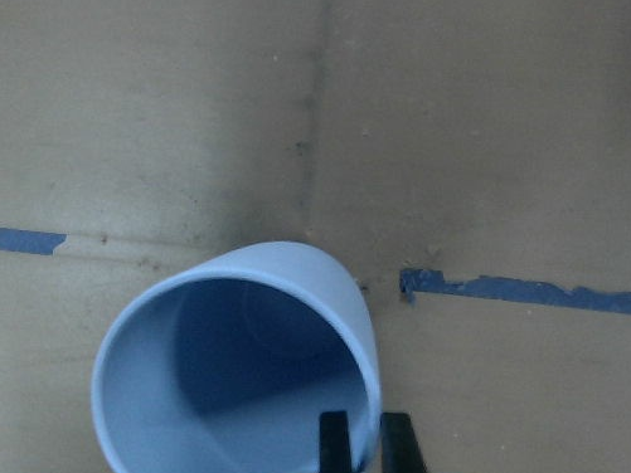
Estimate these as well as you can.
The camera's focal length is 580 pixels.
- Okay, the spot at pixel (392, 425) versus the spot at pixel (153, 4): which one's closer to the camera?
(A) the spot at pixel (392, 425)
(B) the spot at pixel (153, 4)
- A
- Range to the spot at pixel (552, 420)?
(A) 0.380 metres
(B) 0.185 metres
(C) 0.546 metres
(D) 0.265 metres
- D
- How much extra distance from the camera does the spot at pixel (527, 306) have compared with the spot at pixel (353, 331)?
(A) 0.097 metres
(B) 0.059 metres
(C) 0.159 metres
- A
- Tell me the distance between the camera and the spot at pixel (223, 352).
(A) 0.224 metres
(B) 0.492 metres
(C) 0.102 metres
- A
